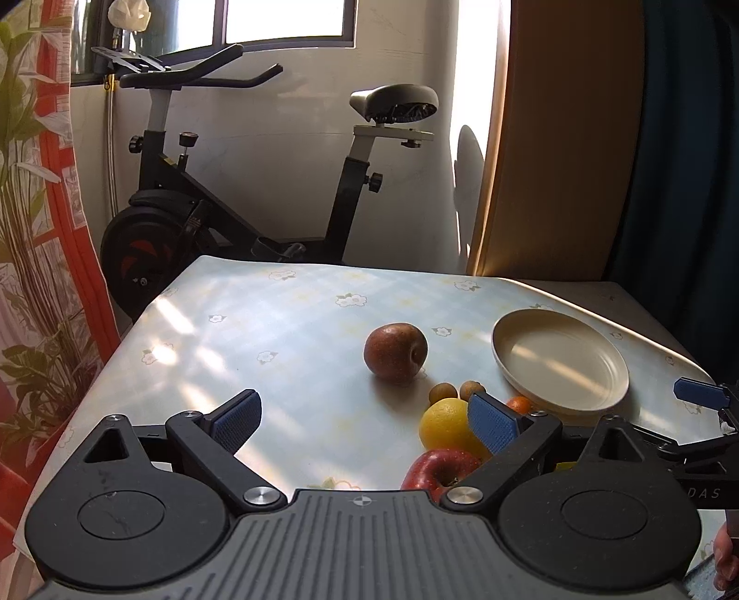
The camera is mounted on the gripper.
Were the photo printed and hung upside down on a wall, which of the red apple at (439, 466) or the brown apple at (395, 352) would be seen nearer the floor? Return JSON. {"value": "the brown apple"}
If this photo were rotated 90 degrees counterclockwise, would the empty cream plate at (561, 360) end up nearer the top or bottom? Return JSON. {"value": "top"}
